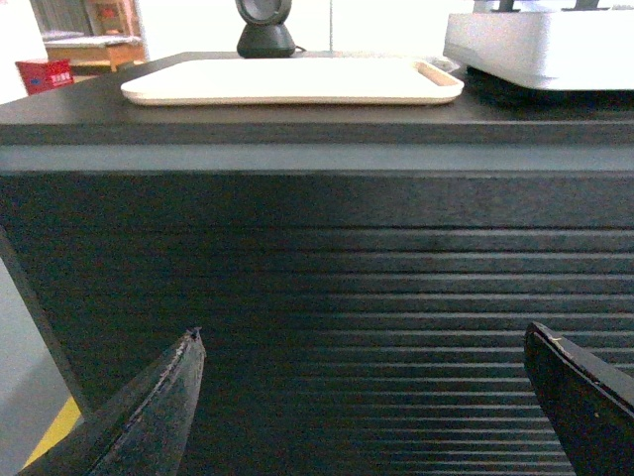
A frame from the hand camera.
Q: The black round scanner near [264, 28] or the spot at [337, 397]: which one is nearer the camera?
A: That would be the spot at [337, 397].
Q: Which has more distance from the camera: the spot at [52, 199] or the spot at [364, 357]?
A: The farther one is the spot at [364, 357].
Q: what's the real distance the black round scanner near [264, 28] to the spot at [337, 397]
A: About 52.7 centimetres, straight-line.
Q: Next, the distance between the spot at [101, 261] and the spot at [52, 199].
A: Estimated: 6.3 centimetres.
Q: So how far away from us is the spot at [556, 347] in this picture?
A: About 8.6 centimetres from the camera.
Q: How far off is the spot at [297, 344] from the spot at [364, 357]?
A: It's about 6.7 centimetres.
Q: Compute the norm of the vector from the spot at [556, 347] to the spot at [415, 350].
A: About 31.5 centimetres apart.
